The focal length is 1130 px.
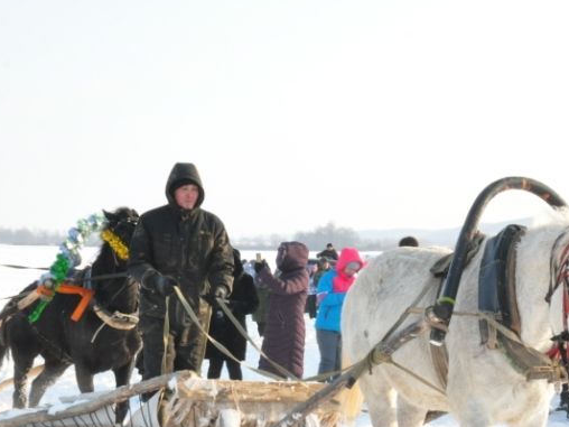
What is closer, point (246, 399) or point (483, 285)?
point (483, 285)

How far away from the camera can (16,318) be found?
9.59 metres

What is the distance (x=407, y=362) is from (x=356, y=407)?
1.04m

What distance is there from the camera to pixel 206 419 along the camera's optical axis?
637 cm

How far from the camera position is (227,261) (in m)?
7.51

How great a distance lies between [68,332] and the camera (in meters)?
8.89

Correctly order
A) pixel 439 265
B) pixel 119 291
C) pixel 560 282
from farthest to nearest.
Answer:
pixel 119 291, pixel 439 265, pixel 560 282

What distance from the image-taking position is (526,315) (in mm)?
5321

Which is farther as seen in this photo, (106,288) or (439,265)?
(106,288)

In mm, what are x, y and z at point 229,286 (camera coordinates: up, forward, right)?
(-476, 7400, -359)

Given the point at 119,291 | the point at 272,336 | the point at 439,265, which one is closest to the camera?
the point at 439,265

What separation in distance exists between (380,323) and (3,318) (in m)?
4.08

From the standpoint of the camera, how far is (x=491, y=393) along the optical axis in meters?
5.39

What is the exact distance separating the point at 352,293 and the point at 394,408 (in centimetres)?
84

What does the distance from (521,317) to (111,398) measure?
8.23ft

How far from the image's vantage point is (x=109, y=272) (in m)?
8.80

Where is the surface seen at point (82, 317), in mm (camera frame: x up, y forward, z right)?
(-797, 8739, -1537)

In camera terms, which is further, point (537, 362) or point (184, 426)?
point (184, 426)

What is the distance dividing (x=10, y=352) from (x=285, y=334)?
3.51 metres

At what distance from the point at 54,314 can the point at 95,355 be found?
0.71m

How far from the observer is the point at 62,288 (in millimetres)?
8861

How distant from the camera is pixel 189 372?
635 centimetres

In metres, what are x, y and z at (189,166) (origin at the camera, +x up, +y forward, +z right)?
(0.31, 7.44, -0.61)
